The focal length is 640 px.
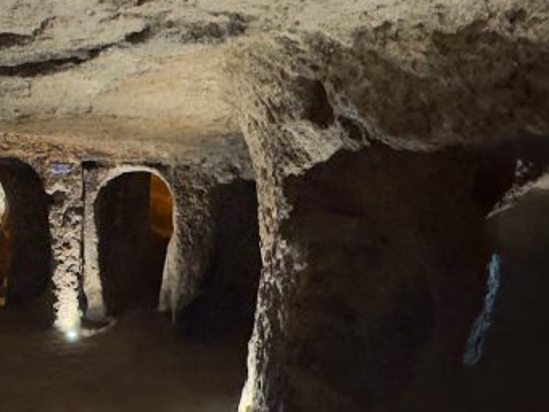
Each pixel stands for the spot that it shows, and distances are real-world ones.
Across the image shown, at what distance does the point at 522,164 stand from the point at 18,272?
681cm

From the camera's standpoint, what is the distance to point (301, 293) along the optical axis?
3374 mm

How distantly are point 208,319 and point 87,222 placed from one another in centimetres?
198

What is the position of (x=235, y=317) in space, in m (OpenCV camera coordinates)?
(-0.46, 1.25, 7.24)

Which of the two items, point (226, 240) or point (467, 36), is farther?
point (226, 240)

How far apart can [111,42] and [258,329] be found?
1.98 m

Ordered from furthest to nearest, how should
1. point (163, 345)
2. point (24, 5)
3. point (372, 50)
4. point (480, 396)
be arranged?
point (163, 345) → point (480, 396) → point (372, 50) → point (24, 5)

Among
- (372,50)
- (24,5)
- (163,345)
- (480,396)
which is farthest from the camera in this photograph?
(163,345)

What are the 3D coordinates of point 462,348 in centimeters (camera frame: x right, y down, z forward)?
(76, 63, 308)

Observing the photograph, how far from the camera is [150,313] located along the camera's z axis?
297 inches

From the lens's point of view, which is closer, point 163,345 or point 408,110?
point 408,110

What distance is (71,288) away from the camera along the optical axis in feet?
25.0

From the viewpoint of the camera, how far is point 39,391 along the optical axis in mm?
4980

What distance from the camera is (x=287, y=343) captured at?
11.4 ft

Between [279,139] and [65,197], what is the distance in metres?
4.71

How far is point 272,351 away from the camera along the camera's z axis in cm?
367

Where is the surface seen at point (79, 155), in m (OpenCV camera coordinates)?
(-2.29, -0.62, 7.36)

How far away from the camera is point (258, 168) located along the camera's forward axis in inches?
156

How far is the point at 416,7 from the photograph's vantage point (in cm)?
248

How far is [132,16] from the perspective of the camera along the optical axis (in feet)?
8.00

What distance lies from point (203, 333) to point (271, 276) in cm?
350

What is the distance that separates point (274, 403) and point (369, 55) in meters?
1.83

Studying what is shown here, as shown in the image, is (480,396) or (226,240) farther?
(226,240)
